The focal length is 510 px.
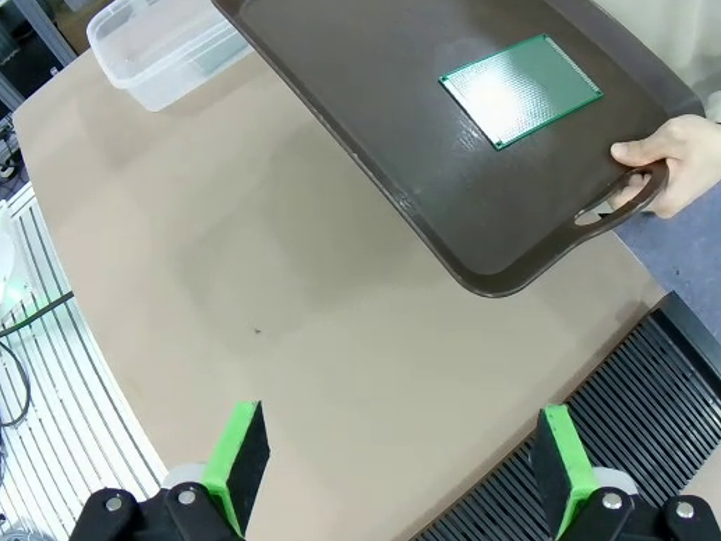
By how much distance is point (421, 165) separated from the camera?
392mm

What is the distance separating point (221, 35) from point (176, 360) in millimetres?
425

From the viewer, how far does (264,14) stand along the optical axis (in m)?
0.45

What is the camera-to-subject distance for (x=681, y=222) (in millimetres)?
1499

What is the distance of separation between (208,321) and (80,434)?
1.133ft

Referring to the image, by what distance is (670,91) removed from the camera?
39.1 centimetres

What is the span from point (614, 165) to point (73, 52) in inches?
72.44

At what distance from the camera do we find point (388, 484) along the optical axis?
0.51 meters

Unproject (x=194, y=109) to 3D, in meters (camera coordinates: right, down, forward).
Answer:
(-0.243, -0.233, 0.680)

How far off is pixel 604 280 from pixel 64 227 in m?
0.73

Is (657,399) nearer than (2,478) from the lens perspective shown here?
Yes

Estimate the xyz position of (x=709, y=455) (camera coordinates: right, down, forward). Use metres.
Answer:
(0.400, 0.215, 0.454)

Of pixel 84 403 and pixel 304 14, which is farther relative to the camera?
pixel 84 403

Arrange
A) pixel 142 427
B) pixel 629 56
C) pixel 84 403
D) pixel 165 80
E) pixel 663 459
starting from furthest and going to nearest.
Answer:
pixel 84 403 > pixel 165 80 > pixel 142 427 > pixel 663 459 > pixel 629 56

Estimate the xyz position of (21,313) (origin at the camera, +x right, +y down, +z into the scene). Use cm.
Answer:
(-60.2, 7.3, 74.9)

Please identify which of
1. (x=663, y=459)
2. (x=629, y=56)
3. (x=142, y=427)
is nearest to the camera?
(x=629, y=56)

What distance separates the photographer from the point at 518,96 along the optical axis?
1.327 ft

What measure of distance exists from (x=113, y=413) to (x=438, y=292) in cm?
52.1

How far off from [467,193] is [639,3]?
31.0 cm

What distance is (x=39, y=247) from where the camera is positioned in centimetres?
77.7

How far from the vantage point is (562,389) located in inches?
20.49

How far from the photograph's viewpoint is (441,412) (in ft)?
1.73
